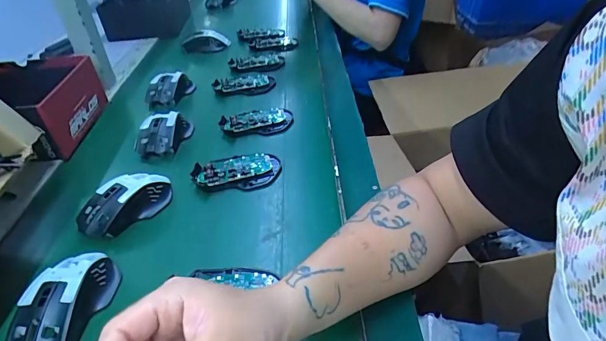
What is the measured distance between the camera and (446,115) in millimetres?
1075

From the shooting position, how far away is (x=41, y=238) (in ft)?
2.03

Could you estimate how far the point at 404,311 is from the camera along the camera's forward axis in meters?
0.33

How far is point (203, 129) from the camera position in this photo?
627mm

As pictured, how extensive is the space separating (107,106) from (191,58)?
0.24 m

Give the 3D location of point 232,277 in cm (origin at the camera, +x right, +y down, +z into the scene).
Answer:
(-7.0, 10.7, 37.8)

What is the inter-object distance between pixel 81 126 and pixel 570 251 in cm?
64.6

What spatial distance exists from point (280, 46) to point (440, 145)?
0.43m

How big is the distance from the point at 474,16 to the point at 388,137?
1.75m

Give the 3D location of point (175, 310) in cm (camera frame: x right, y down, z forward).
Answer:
(-7.5, 8.2, 22.2)

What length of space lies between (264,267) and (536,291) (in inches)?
16.49

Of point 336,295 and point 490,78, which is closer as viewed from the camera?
point 336,295

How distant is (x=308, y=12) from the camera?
1072 mm

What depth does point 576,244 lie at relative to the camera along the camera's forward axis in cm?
23.4

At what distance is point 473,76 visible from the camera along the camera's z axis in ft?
3.43

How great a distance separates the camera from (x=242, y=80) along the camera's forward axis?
0.73m

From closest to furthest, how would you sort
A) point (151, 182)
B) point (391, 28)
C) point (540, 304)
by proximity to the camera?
1. point (151, 182)
2. point (540, 304)
3. point (391, 28)

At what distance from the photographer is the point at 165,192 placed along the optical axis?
0.48 metres

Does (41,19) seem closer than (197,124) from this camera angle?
No

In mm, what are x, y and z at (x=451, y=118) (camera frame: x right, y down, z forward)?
(424, -149, 1086)

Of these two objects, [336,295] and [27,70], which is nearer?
[336,295]

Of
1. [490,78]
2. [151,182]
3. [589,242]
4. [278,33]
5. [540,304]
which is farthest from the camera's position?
[490,78]

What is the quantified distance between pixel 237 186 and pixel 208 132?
169 mm
